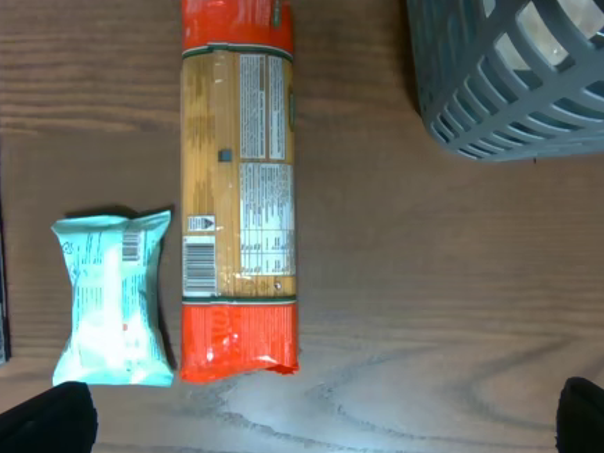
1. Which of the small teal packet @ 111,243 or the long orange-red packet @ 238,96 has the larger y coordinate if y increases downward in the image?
the small teal packet
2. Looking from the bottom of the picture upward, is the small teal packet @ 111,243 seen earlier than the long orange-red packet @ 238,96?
yes
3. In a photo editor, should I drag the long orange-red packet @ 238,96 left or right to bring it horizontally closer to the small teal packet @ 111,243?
left
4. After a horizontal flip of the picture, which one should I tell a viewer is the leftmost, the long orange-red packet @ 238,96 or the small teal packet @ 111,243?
the long orange-red packet
